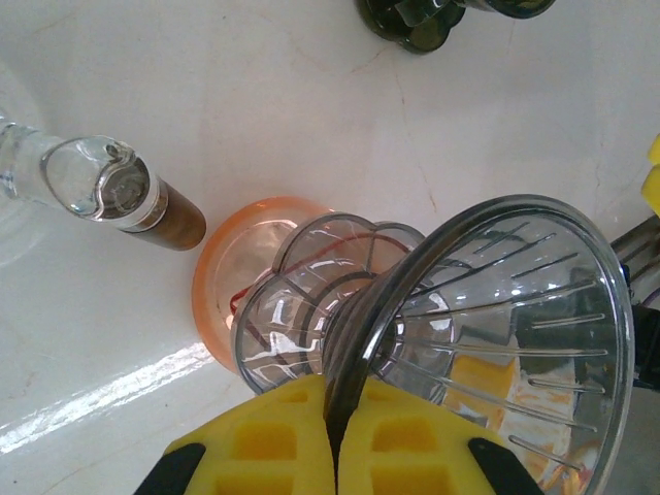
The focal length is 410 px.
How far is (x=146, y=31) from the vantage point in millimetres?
192

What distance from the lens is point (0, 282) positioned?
0.172 metres

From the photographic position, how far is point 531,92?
0.350m

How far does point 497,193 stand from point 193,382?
0.273 meters

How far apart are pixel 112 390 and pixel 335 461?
177 millimetres

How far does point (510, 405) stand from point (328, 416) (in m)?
0.097

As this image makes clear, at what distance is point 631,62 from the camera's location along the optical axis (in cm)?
43.7

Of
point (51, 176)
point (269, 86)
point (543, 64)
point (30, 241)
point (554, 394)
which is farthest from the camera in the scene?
point (543, 64)

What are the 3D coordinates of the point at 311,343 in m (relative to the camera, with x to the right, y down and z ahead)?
(-0.007, 0.034, 0.143)

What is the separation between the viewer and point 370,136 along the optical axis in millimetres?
266

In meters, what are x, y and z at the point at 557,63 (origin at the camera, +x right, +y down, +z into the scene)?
(0.207, -0.167, 0.366)

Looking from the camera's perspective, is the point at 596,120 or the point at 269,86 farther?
the point at 596,120

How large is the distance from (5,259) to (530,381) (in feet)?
0.707

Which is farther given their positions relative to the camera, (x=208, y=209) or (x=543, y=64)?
(x=543, y=64)

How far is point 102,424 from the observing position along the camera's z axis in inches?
7.83

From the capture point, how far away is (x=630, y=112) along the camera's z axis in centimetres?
44.7

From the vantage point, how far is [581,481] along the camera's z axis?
0.133 meters

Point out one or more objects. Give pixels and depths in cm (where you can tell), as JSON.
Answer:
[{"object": "pale table", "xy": [206, 83], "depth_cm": 20.8}, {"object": "dark green dripper", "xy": [418, 21], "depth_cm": 20.1}, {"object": "glass vessel", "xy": [103, 180]}, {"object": "orange translucent cup", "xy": [232, 268], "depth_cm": 22.2}]
